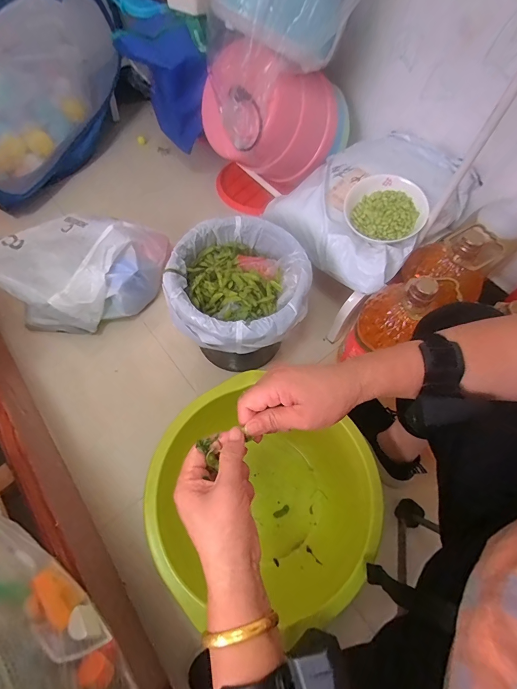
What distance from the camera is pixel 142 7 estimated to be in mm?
981

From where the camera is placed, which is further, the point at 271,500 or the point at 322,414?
the point at 271,500

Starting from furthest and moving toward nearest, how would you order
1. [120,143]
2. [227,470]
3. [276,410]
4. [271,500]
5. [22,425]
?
1. [120,143]
2. [271,500]
3. [22,425]
4. [276,410]
5. [227,470]

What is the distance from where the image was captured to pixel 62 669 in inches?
13.90

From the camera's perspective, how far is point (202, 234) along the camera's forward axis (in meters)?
0.732

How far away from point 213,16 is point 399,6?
17.77 inches

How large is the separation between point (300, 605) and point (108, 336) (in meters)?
0.750

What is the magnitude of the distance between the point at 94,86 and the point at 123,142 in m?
0.180

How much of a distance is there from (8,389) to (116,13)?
117.4 centimetres

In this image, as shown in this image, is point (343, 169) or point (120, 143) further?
point (120, 143)

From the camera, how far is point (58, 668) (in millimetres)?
350

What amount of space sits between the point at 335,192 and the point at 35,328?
33.00 inches

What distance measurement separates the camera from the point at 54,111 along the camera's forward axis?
45.19 inches

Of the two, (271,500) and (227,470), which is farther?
(271,500)

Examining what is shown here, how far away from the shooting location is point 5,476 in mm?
559

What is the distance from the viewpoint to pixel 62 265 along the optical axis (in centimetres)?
83.2

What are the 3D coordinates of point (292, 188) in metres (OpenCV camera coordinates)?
(0.099, -0.460, 1.009)

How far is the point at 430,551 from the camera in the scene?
0.710m

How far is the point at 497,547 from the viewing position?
27.6 cm

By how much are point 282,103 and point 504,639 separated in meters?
0.957

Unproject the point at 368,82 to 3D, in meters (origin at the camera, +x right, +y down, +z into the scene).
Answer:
(0.334, -0.796, 1.040)

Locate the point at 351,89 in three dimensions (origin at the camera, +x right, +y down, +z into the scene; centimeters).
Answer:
(29.5, -81.1, 108.9)

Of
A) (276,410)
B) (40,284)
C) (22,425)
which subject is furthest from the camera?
(40,284)
